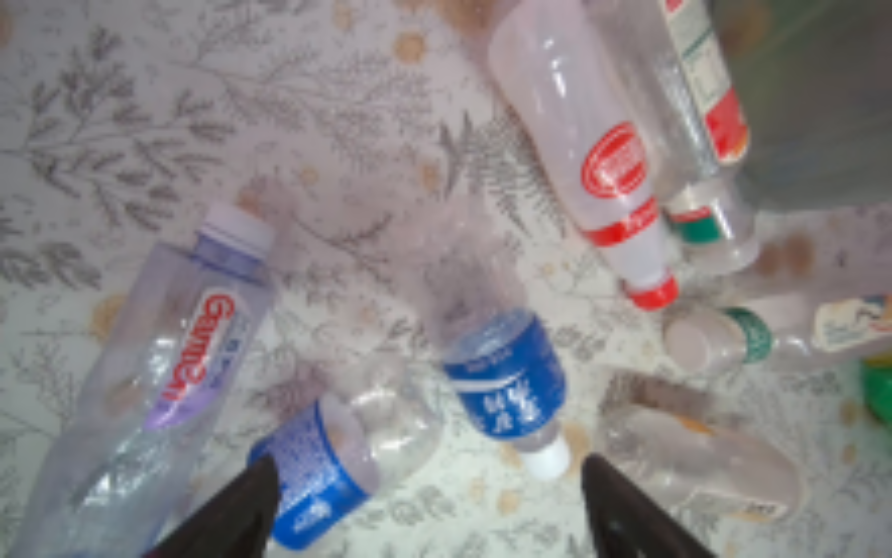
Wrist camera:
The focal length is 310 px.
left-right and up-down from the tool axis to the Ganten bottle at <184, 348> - 10.9 cm left, 0.6 cm up
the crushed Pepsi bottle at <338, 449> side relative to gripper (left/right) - left
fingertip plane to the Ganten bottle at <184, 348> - 5.3 cm
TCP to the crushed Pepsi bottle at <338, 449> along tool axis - 3.9 cm
